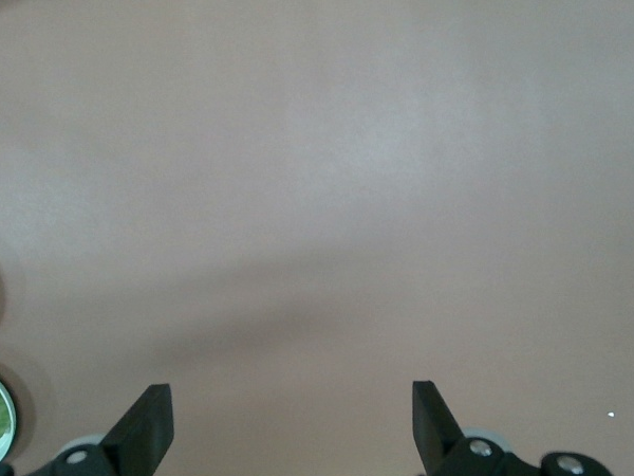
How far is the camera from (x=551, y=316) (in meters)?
0.629

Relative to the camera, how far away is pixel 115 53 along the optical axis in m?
0.602

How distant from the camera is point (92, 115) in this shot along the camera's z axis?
615mm

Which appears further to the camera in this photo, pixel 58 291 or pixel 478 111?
pixel 58 291

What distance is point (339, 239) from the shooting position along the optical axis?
0.626m

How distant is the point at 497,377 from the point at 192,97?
63.9cm

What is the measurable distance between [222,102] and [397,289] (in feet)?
1.271

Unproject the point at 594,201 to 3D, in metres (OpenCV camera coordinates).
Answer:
(0.417, -0.055, 0.605)

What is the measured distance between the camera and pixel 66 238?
64.0cm

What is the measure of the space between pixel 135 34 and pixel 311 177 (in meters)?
0.331

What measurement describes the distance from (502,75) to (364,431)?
23.16 inches

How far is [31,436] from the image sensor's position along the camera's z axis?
0.684m

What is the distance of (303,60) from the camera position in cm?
59.5

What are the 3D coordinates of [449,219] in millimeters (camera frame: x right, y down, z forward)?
(201, -28, 617)

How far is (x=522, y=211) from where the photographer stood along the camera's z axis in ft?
2.005

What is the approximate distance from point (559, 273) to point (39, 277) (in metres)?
0.815

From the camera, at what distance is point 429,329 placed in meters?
0.639

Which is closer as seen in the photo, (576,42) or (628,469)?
(576,42)

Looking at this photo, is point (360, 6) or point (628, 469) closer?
point (360, 6)

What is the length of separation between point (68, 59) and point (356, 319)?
1.920 ft

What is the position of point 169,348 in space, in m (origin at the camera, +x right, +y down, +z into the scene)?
(-0.237, 0.178, 0.657)
